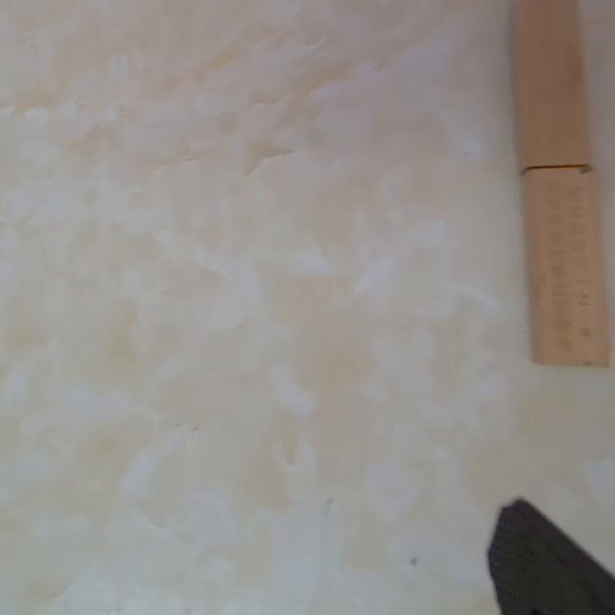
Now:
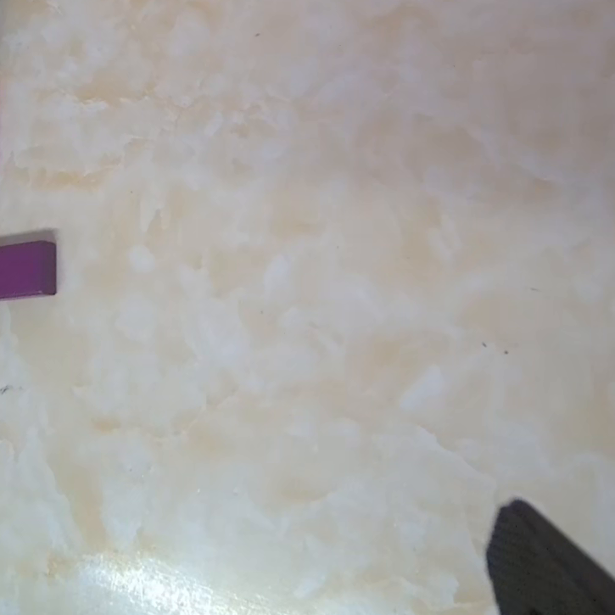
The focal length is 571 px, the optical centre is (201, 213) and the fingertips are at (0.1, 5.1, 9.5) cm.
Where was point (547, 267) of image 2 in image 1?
[219, 347]
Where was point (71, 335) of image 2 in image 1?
out of view
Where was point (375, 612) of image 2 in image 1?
out of view
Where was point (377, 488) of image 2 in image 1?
[107, 573]
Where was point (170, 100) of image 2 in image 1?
out of view
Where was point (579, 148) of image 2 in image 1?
[234, 238]
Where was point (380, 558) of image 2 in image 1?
out of view
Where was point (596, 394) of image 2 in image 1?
[264, 454]
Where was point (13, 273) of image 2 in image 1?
out of view
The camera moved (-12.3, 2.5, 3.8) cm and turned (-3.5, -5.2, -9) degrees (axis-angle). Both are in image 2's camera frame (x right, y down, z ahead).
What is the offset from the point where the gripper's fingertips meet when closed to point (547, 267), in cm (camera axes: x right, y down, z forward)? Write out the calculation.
Same point in image 1: (219, 347)
Lens distortion: small
Without the rotation = (219, 347) rotated by (3.5, 5.2, 9) degrees = (252, 317)
Disparity in x = 252 - 547 = -295 px
Pixels from centre = 252 - 201 = 51 px
Depth = (focal length · move right - pixels from centre · move ahead) / disparity = (571 · (-12.3) - 51 · 3.8) / (-295) = (-7023.3 - 193.8) / (-295) = -7217.1 / (-295) = 24.5 cm
Right of the camera ≈ 14.9 cm
Down from the camera ≈ 2.1 cm
From the fingertips = (right, down, depth) - fingertips = (14.9, 2.1, 24.5) - (0.1, 5.1, 9.5) = (14.8, -3.0, 15.0) cm
Between the fingers? no
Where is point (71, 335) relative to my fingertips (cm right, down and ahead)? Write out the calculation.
Same point in image 1: out of view, so can't triangulate
Depth by eye ≈ 32.5 cm
Right of the camera ≈ -7.4 cm
Down from the camera ≈ 6.5 cm
From the fingertips = (right, down, depth) - fingertips = (-7.4, 6.5, 32.5) - (0.1, 5.1, 9.5) = (-7.5, 1.4, 23.0) cm
Between the fingers? no
